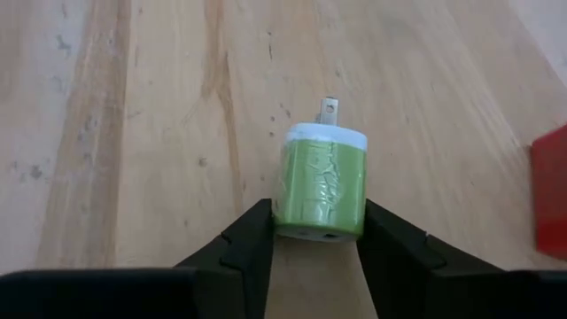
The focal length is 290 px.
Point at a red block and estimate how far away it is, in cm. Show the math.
Position in the image: (550, 145)
Edge pixels: (548, 134), (548, 253)
Span in pixels = 253 − 134 = 119 px
Real span ≈ 5.1 cm
Distance = focal length × real span / span in pixels = 290 × 5.1 / 119 = 12.4 cm
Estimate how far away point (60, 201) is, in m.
0.103
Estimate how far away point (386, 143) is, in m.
0.125
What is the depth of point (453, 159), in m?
0.125
